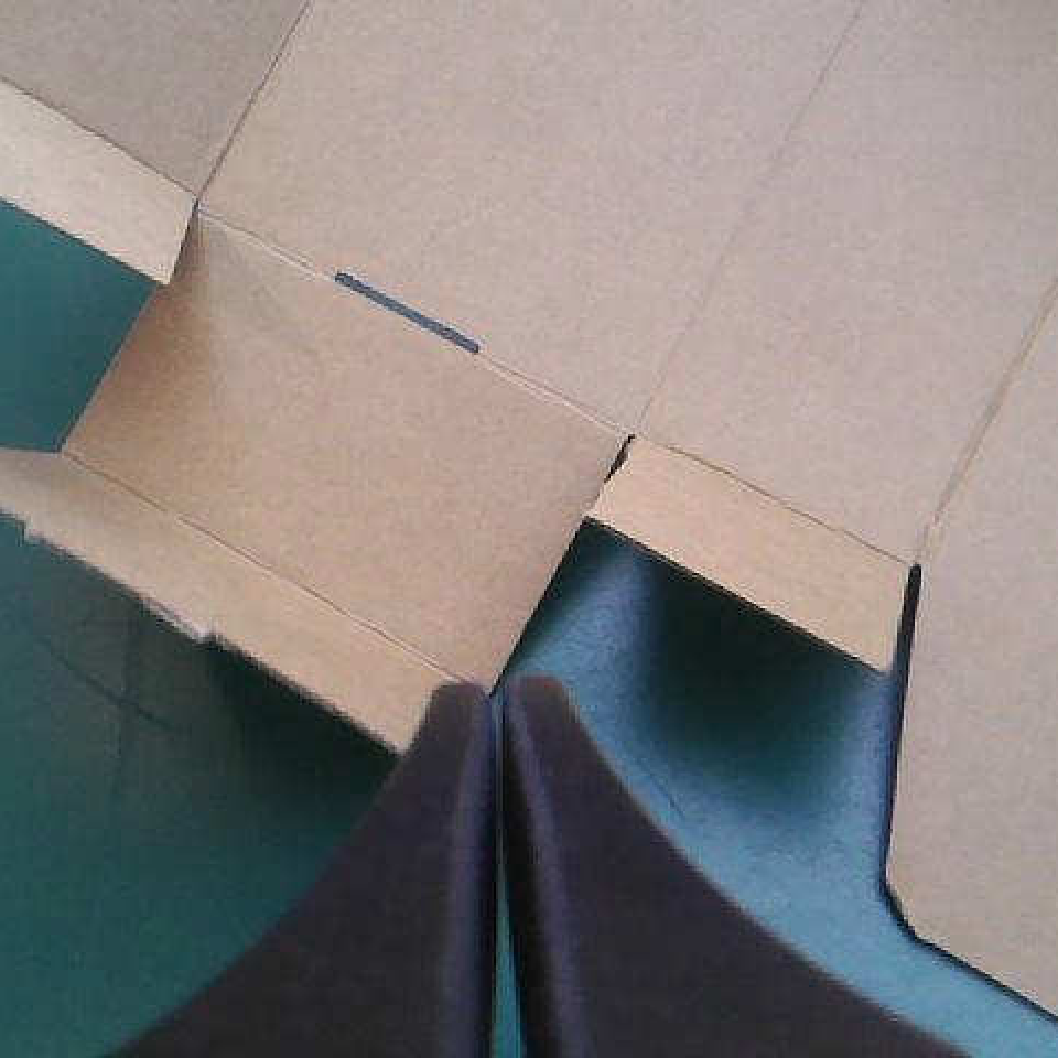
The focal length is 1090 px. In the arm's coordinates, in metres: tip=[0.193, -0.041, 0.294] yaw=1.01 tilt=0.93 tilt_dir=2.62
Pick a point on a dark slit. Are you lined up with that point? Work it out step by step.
Dark slit: pixel (406, 311)
Where the gripper would land if lowered vertically: (542, 1019)
Offset right in the picture ~ -0.036 m
Offset up in the picture ~ 0.219 m
Picture right, in the arm's axes = (cos(yaw), sin(yaw)) = (cos(1.01), sin(1.01)) = (0.532, 0.847)
Picture up, in the arm's axes = (-sin(yaw), cos(yaw)) = (-0.847, 0.532)
Move = offset right * picture right + offset up * picture up = -0.036 * (0.532, 0.847) + 0.219 * (-0.847, 0.532) = (-0.205, 0.086) m
New position = tip + move = (0.193, -0.041) + (-0.205, 0.086) = (-0.012, 0.045) m
Length of the move = sqrt((-0.205)**2 + 0.086**2) = 0.222 m
Lined up (within 0.02 m)? 0.222 >= 0.02, so no
